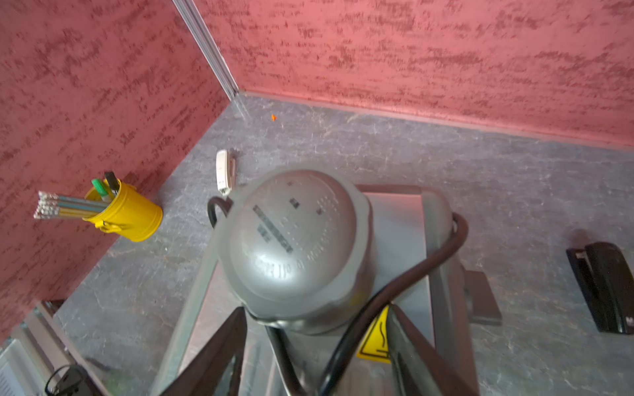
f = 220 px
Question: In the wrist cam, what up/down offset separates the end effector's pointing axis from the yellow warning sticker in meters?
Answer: Down: 0.024 meters

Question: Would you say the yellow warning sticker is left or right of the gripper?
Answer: Right

